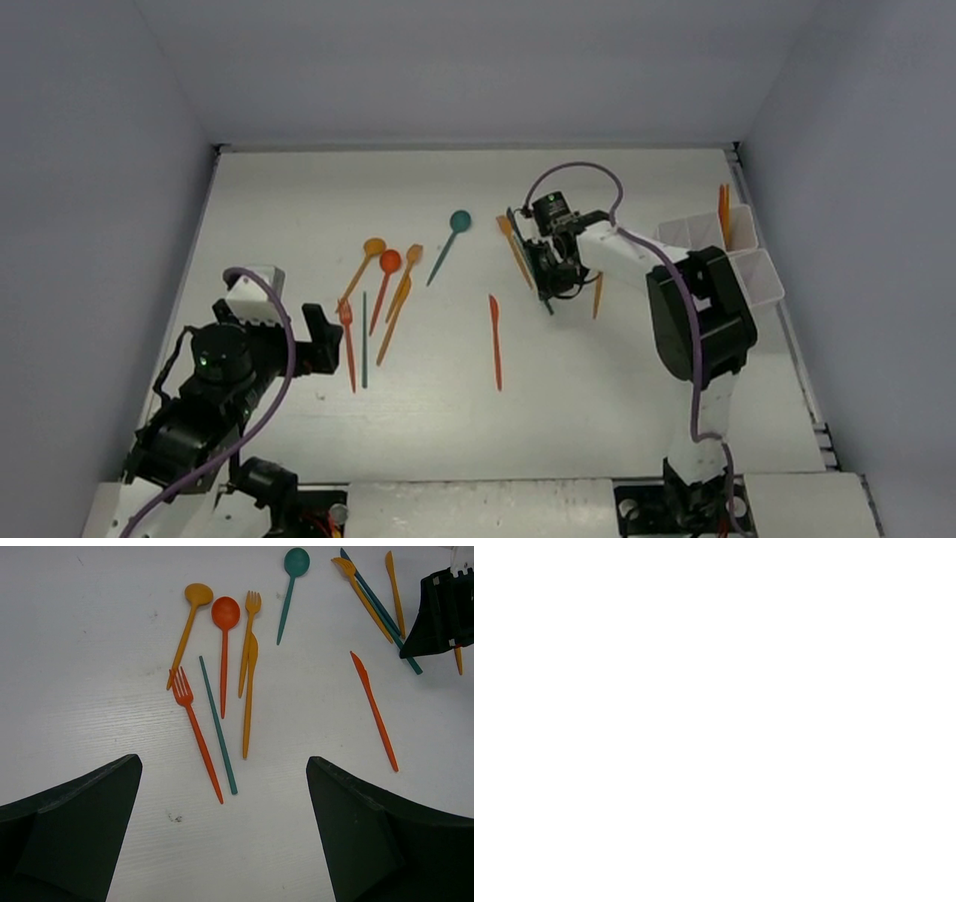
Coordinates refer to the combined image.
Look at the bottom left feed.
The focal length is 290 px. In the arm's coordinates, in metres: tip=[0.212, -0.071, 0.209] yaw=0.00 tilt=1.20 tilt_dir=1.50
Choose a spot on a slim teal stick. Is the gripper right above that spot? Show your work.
Slim teal stick: at (216, 725)
Going straight down, the gripper lands at: (197, 794)
Error right in the image ≈ 0.019 m
Error up in the image ≈ 0.086 m
Image right, in the arm's axes = (cos(yaw), sin(yaw)) = (cos(0.00), sin(0.00)) = (1.000, 0.000)
Image up, in the arm's axes = (-sin(yaw), cos(yaw)) = (0.000, 1.000)
Move = error right × image right + error up × image up = 0.019 × (1.000, 0.000) + 0.086 × (0.000, 1.000) = (0.019, 0.086) m
Target = tip + move = (0.212, -0.071) + (0.019, 0.086) = (0.231, 0.015) m
Distance to move = √(0.019² + 0.086²) = 0.088 m
Lined up (within 0.02 m)? 0.088 ≥ 0.02, so no
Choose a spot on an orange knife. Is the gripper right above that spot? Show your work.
Orange knife: at (251, 694)
Going straight down, the gripper lands at: (197, 794)
Error right in the image ≈ 0.065 m
Error up in the image ≈ 0.132 m
Image right, in the arm's axes = (cos(yaw), sin(yaw)) = (cos(0.00), sin(0.00)) = (1.000, 0.000)
Image up, in the arm's axes = (-sin(yaw), cos(yaw)) = (0.000, 1.000)
Move = error right × image right + error up × image up = 0.065 × (1.000, 0.000) + 0.132 × (0.000, 1.000) = (0.065, 0.132) m
Target = tip + move = (0.212, -0.071) + (0.065, 0.132) = (0.277, 0.061) m
Distance to move = √(0.065² + 0.132²) = 0.147 m
Lined up (within 0.02 m)? 0.147 ≥ 0.02, so no
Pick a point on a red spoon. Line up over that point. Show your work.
Red spoon: at (226, 612)
Going straight down, the gripper lands at: (197, 794)
Error right in the image ≈ 0.026 m
Error up in the image ≈ 0.246 m
Image right, in the arm's axes = (cos(yaw), sin(yaw)) = (cos(0.00), sin(0.00)) = (1.000, 0.000)
Image up, in the arm's axes = (-sin(yaw), cos(yaw)) = (0.000, 1.000)
Move = error right × image right + error up × image up = 0.026 × (1.000, 0.000) + 0.246 × (0.000, 1.000) = (0.026, 0.246) m
Target = tip + move = (0.212, -0.071) + (0.026, 0.246) = (0.238, 0.175) m
Distance to move = √(0.026² + 0.246²) = 0.247 m
Lined up already (within 0.02 m)? 0.247 ≥ 0.02, so no
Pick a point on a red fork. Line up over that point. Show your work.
Red fork: at (183, 688)
Going straight down, the gripper lands at: (197, 794)
Error right in the image ≈ -0.025 m
Error up in the image ≈ 0.133 m
Image right, in the arm's axes = (cos(yaw), sin(yaw)) = (cos(0.00), sin(0.00)) = (1.000, 0.000)
Image up, in the arm's axes = (-sin(yaw), cos(yaw)) = (0.000, 1.000)
Move = error right × image right + error up × image up = -0.025 × (1.000, 0.000) + 0.133 × (0.000, 1.000) = (-0.025, 0.133) m
Target = tip + move = (0.212, -0.071) + (-0.025, 0.133) = (0.187, 0.062) m
Distance to move = √((-0.025)² + 0.133²) = 0.135 m
Lined up already (within 0.02 m)? 0.135 ≥ 0.02, so no
